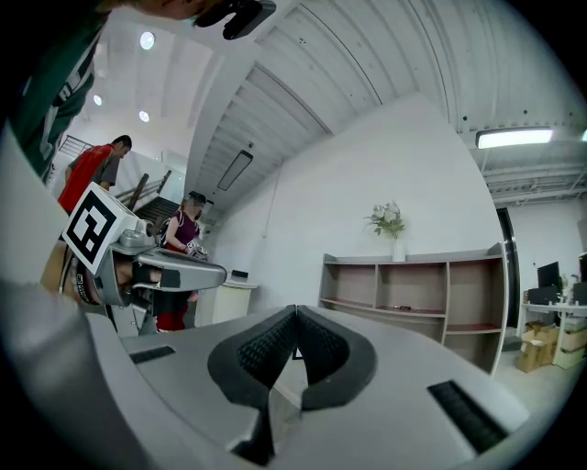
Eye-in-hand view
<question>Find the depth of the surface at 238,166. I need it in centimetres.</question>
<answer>186.7</answer>
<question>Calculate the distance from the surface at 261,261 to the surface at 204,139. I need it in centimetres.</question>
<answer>200.5</answer>
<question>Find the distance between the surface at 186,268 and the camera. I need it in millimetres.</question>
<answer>117</answer>
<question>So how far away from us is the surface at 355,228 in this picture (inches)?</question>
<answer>35.8</answer>
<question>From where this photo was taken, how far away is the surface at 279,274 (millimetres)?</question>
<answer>1323</answer>
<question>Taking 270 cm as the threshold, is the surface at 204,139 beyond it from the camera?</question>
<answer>no</answer>
